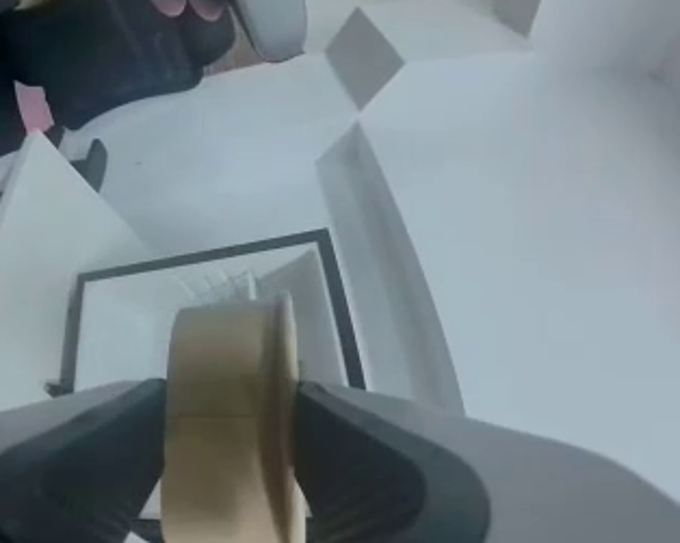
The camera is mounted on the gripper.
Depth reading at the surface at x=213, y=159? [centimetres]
88.4
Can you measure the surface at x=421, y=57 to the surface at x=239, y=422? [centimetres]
105.5
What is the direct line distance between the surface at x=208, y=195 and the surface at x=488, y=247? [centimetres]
86.2
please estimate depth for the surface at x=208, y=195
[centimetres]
102.8
